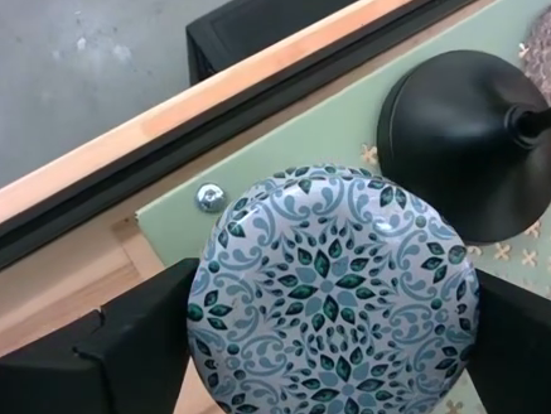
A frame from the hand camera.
The actual distance between pixel (290,149) and pixel (278,188) is close to 4.5 centimetres.
In camera coordinates, pixel (209,145) has a depth of 25.4 centimetres.
In camera coordinates, pixel (290,149) has a depth of 13.1 centimetres.
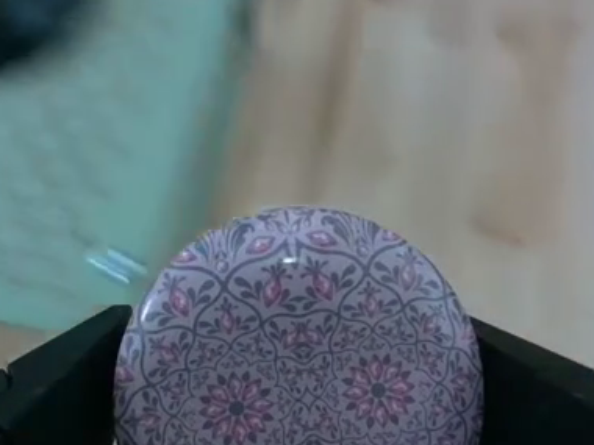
The actual distance between pixel (213,325) and pixel (485,375) is close to 4.7 centimetres.
In camera coordinates, pixel (332,141) has a depth of 33.6 centimetres.
In camera coordinates, pixel (78,372) has a depth of 7.4 centimetres.
